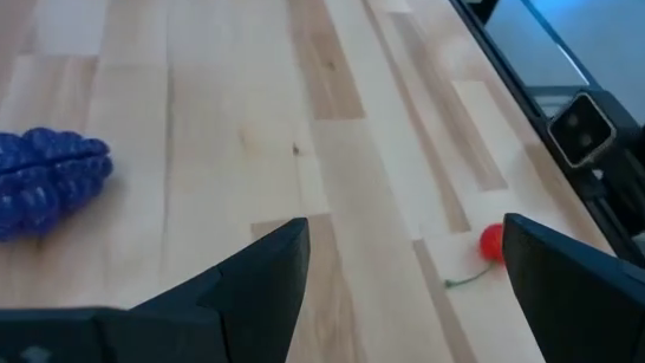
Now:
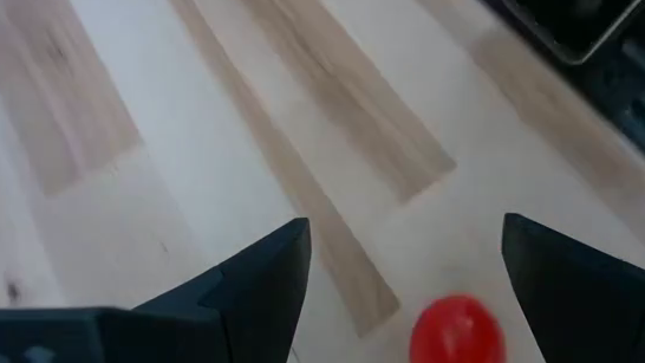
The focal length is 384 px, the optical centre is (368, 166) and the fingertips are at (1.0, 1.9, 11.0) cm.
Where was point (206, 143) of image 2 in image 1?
[395, 131]
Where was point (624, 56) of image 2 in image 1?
[594, 174]
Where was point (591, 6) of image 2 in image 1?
[586, 143]
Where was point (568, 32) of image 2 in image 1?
[573, 152]
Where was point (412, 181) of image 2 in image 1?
[486, 184]
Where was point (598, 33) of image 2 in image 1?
[585, 156]
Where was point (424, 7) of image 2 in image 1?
[507, 120]
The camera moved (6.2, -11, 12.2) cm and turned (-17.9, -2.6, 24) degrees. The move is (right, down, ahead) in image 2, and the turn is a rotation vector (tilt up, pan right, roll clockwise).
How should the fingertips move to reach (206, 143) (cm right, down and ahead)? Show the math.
Same point in image 1: (395, 131)
Lens distortion: small
Without the rotation = (395, 131) rotated by (17.9, 2.6, -24) degrees = (371, -7)
Disparity in x = 371 − 206 = 165 px
Pixels from centre = 371 − 368 = 3 px
Depth = (focal length × move right − pixels from centre × move ahead) ÷ disparity = (384 × 6.2 − 3 × 12.2) ÷ 165 = (2380.8 − 36.6) ÷ 165 = 2344.2 ÷ 165 = 14.2 cm
Right of the camera = (x − centre x) × depth ÷ focal length = (206 − 368) × 14.2 ÷ 384 = -6.0 cm
Down from the camera = (y − centre y) × depth ÷ focal length = (143 − 166) × 14.2 ÷ 384 = -0.9 cm
Offset = (right, down, depth) − fingertips = (-6.0, -0.9, 14.2) − (1.0, 1.9, 11.0) = (-7.0, -2.8, 3.2) cm
Between the fingers? no
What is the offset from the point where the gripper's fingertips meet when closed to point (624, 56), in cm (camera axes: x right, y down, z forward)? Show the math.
Same point in image 1: (594, 174)
Lens distortion: small
Without the rotation = (594, 174) rotated by (17.9, 2.6, -24) degrees = (594, -58)
Disparity in y = -58 − 56 = -114 px
Pixels from centre = -58 − 166 = -224 px
Depth = (focal length × move down − pixels from centre × move ahead) ÷ disparity = (384 × (-11) − (-224) × 12.2) ÷ (-114) = (-4224 − (-2732.8)) ÷ (-114) = -1491.2 ÷ (-114) = 13.1 cm
Right of the camera = (x − centre x) × depth ÷ focal length = (624 − 368) × 13.1 ÷ 384 = 8.7 cm
Down from the camera = (y − centre y) × depth ÷ focal length = (56 − 166) × 13.1 ÷ 384 = -3.8 cm
Offset = (right, down, depth) − fingertips = (8.7, -3.8, 13.1) − (1.0, 1.9, 11.0) = (7.7, -5.7, 2.1) cm
Between the fingers? no
